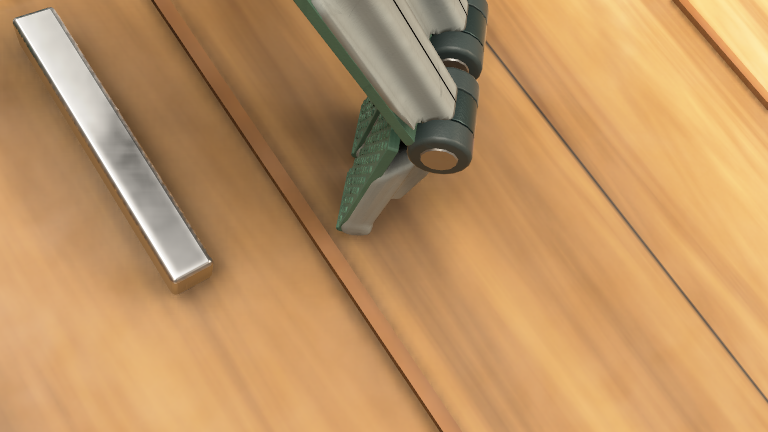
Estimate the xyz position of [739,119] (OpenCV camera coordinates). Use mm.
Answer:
(190, -52, 352)

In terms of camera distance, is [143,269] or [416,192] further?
[416,192]

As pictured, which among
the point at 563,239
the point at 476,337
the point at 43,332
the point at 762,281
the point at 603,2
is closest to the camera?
the point at 43,332

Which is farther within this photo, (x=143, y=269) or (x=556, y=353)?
(x=556, y=353)

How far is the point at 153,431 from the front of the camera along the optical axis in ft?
0.711

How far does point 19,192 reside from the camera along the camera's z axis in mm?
235

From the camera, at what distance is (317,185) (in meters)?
0.268

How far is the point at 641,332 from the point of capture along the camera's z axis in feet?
0.928

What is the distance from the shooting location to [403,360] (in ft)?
0.804

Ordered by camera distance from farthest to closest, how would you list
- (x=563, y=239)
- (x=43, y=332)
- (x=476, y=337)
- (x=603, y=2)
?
1. (x=603, y=2)
2. (x=563, y=239)
3. (x=476, y=337)
4. (x=43, y=332)

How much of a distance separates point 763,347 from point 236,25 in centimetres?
27.5

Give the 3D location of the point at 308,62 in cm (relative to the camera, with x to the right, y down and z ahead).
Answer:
(-3.3, -6.8, 29.1)

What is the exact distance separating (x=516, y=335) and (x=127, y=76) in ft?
0.617

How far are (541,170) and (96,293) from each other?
19.3 centimetres

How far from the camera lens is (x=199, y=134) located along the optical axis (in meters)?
0.263

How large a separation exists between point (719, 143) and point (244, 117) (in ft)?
0.792

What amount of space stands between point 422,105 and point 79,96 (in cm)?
13.2

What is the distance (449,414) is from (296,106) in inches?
5.50

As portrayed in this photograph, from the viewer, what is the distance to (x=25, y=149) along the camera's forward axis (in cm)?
24.2

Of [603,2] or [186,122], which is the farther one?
[603,2]

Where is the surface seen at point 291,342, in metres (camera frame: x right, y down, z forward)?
(-0.034, 0.046, 0.240)

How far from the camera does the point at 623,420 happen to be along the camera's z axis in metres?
0.264

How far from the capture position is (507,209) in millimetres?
289
